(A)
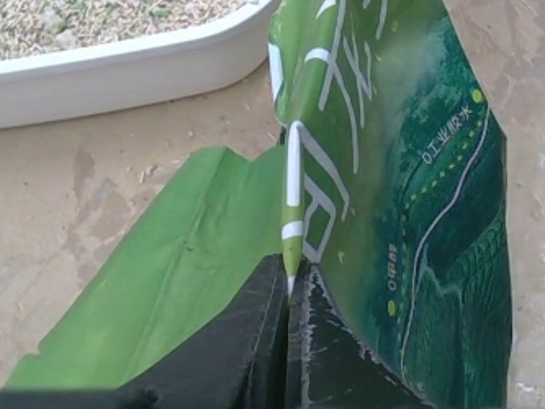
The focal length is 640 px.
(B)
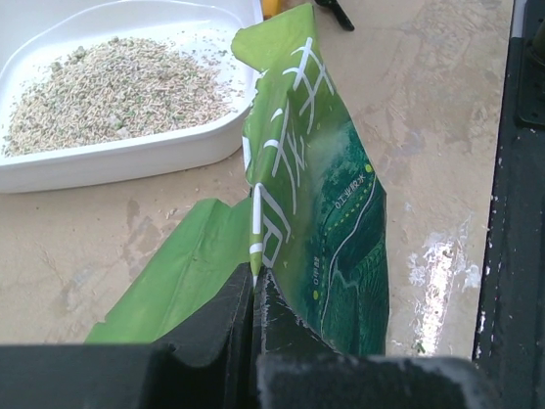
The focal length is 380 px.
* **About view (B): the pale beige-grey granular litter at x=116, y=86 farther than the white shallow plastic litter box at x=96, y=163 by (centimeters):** 9.2
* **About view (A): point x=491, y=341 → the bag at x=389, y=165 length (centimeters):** 9.9
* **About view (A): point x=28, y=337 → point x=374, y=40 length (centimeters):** 26.3
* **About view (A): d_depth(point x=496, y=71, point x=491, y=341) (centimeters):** 12.4
